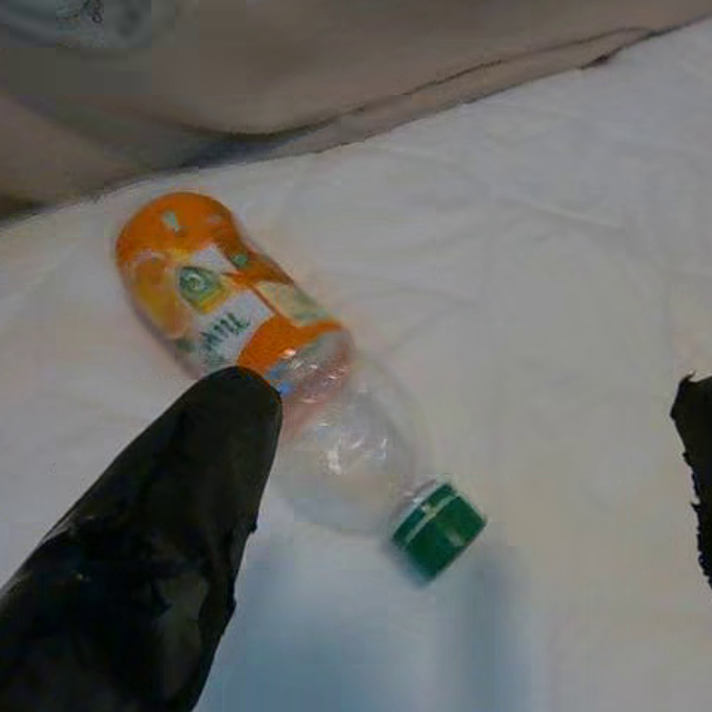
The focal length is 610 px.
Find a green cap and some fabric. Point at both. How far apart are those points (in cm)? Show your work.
Green cap: pixel (438, 530), depth ≈ 22.6 cm
Fabric: pixel (573, 241), depth ≈ 37.1 cm
Offset in the image plane ≈ 15.7 cm
Depth offset = 37.1 − 22.6 = 14.5 cm
Total distance = √(offset in the image plane² + depth offset²) = √(15.7² + 14.5²) = 21.4 cm
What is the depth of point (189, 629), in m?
0.07
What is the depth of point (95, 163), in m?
0.32
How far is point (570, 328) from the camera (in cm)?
32.9
